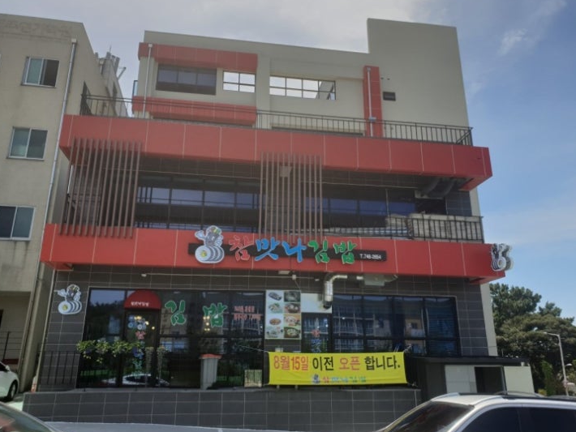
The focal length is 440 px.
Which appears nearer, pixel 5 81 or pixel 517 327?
pixel 5 81

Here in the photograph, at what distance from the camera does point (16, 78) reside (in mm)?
17441

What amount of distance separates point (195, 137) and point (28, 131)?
735 centimetres

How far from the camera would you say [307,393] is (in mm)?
11736

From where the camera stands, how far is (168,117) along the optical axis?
19860 millimetres

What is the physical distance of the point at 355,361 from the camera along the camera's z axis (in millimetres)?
12523

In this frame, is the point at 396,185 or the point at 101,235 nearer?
the point at 101,235

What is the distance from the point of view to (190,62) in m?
20.6

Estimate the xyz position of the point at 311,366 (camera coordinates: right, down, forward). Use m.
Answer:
(0.64, 4.19, 12.26)

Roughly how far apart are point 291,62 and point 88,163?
11.4m

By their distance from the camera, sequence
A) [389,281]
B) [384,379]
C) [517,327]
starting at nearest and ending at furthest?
[384,379], [389,281], [517,327]

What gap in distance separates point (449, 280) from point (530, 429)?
11.0m

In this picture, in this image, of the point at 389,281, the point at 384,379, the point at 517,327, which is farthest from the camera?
the point at 517,327

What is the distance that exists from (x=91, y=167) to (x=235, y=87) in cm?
902

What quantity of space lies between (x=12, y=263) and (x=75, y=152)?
16.0 ft

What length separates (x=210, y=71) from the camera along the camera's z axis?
69.4ft

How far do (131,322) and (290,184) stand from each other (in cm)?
682

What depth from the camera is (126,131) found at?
1428 cm

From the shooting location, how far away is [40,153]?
657 inches

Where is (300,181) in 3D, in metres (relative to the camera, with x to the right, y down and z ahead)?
(0.43, -1.18, 14.97)

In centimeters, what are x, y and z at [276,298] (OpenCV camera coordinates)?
(-38, 272, 1451)

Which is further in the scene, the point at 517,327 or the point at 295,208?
the point at 517,327

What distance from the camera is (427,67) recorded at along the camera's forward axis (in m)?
22.3
